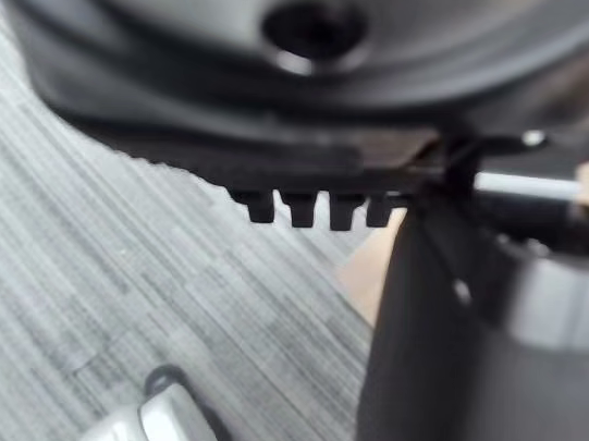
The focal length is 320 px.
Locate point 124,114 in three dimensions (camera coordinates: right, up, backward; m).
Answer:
(-0.024, 0.015, -0.049)

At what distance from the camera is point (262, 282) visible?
0.602m

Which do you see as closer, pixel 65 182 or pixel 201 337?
pixel 201 337

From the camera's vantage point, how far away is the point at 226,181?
8.4 centimetres

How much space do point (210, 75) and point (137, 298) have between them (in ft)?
1.933

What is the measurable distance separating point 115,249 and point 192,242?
0.397 feet

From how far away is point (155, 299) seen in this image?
0.562 m

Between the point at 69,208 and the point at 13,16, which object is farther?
the point at 69,208

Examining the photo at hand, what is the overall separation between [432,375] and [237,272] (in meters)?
0.571

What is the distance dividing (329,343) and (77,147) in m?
0.597

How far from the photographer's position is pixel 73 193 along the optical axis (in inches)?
24.41

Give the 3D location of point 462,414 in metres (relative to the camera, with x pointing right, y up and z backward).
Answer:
(0.025, -0.030, -0.046)

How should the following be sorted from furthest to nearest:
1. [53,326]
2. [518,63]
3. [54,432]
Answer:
[53,326] → [54,432] → [518,63]

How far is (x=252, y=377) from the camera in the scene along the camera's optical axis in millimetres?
531

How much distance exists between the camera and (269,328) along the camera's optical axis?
56.9 centimetres

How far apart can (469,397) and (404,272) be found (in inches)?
0.96

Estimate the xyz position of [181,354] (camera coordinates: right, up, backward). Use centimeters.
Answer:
(-17.9, -21.5, -53.2)

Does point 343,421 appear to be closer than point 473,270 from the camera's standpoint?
No

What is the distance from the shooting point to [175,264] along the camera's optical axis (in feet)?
1.950

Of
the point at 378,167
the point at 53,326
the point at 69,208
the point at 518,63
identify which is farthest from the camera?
the point at 69,208

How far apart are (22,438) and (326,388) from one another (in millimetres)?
429

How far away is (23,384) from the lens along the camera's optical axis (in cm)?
48.5

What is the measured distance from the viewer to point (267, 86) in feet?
0.147
